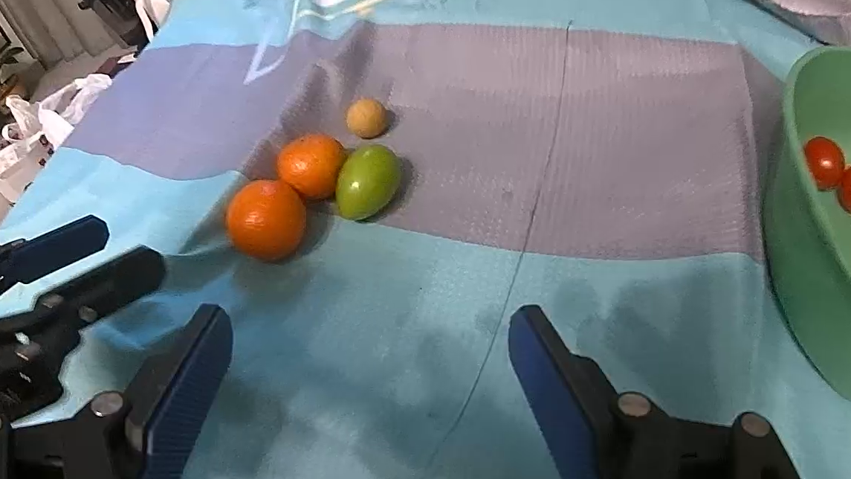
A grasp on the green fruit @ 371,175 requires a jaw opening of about 3.2 cm.
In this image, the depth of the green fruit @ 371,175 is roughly 24.6 cm.
